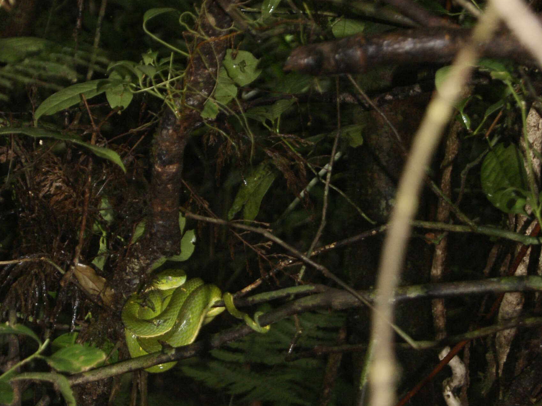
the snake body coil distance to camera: 1.4m.
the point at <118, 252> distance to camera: 1.3m.
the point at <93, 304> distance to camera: 1.3m.
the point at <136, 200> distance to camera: 1.2m.
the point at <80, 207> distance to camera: 1.2m.
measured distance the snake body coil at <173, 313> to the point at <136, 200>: 0.2m.
